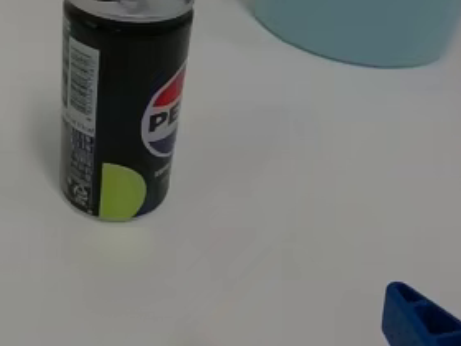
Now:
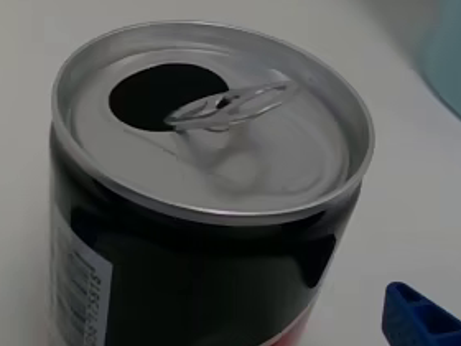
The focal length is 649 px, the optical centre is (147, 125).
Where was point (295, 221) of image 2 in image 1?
[167, 23]
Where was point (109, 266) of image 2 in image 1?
[97, 51]
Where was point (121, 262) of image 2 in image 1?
[102, 48]
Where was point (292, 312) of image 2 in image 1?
[172, 71]
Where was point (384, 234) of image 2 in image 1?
[233, 97]
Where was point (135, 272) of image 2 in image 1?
[108, 52]
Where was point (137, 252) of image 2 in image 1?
[109, 42]
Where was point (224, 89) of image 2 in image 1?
out of view
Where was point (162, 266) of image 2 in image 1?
[119, 46]
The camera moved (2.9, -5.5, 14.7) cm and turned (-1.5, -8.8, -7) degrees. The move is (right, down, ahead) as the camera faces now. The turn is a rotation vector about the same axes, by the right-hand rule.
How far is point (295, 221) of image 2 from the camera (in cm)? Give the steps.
In image 1: (167, 23)
Lens distortion: small
Corrected for the turn = (167, 23) rotated by (1.5, 8.8, 7) degrees = (282, 13)
Shift in y = 13 - 221 = -208 px
Pixels from centre = 13 - 125 = -112 px
Depth = (focal length * move down - pixels from centre * move ahead) / shift = (649 * (-5.5) - (-112) * 14.7) / (-208) = (-3569.5 - (-1646.4)) / (-208) = -1923.1 / (-208) = 9.2 cm
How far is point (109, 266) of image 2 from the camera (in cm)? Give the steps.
In image 1: (97, 51)
Lens distortion: small
Corrected for the turn = (97, 51) rotated by (1.5, 8.8, 7) degrees = (207, 34)
Shift in y = 34 - 266 = -232 px
Pixels from centre = 34 - 125 = -91 px
Depth = (focal length * move down - pixels from centre * move ahead) / shift = (649 * (-5.5) - (-91) * 14.7) / (-232) = (-3569.5 - (-1337.7)) / (-232) = -2231.8 / (-232) = 9.6 cm
